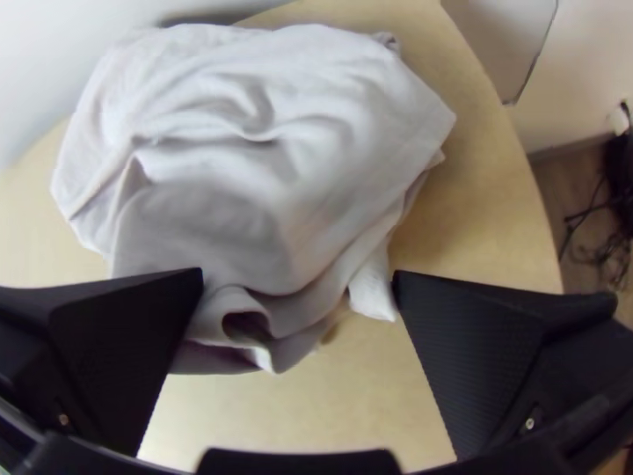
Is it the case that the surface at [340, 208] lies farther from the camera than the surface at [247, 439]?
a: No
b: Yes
a: No
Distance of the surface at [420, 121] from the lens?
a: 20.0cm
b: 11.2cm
b: 11.2cm
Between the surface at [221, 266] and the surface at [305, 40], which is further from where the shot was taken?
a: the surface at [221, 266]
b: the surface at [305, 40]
b: the surface at [305, 40]
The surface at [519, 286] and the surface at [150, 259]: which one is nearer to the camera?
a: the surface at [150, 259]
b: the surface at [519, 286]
a: the surface at [150, 259]
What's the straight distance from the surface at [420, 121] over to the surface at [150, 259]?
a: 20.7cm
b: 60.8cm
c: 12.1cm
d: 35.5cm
c: 12.1cm
